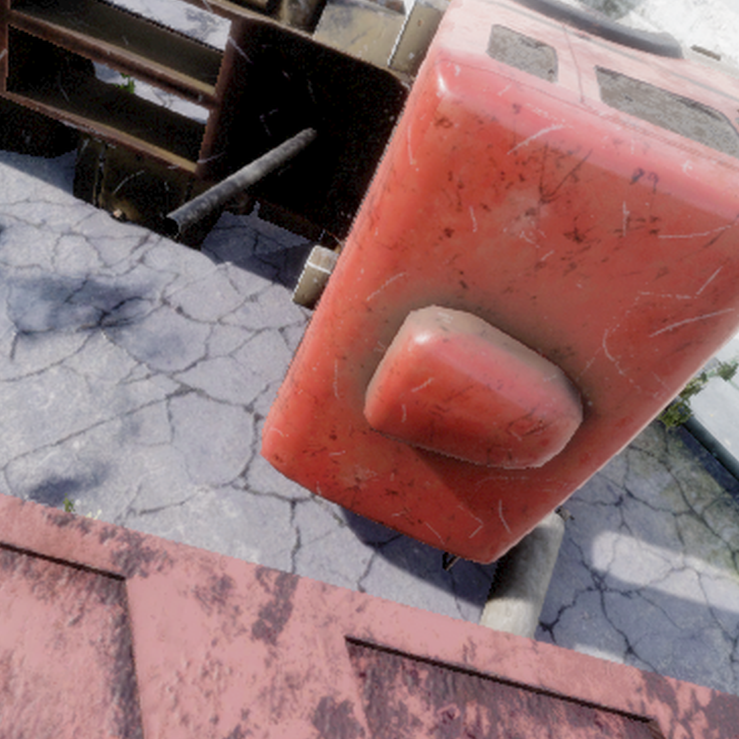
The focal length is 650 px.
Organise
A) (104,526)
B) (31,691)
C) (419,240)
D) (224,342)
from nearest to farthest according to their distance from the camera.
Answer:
(31,691), (104,526), (419,240), (224,342)

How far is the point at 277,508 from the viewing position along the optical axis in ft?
15.9

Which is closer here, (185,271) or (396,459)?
(396,459)

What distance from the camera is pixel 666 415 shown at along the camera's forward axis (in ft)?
22.3

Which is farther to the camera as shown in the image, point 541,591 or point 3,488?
point 541,591

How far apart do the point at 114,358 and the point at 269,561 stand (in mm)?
2026

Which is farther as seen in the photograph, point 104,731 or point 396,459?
point 396,459

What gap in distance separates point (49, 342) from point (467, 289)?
3493 mm

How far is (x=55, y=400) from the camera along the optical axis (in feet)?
15.3

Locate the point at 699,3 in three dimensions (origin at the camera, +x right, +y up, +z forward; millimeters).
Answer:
(4237, 4867, 9102)

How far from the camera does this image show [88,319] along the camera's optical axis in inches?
203

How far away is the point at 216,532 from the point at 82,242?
2982mm

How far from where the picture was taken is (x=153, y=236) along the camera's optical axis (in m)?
5.94

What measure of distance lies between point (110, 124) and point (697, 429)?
20.3 feet

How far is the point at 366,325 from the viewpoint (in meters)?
3.48

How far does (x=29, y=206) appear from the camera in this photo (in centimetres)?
562

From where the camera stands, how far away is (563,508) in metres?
5.67

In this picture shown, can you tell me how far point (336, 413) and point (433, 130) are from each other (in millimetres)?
1741

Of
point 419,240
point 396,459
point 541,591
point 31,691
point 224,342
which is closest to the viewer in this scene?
point 31,691

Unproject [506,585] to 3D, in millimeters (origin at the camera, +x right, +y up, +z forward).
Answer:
(901, -1494, 4887)

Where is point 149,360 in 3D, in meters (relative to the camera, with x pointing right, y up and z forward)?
(-1.85, 0.08, 5.16)

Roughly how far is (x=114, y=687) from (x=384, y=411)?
236cm

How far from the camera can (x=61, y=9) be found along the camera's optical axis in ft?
16.4
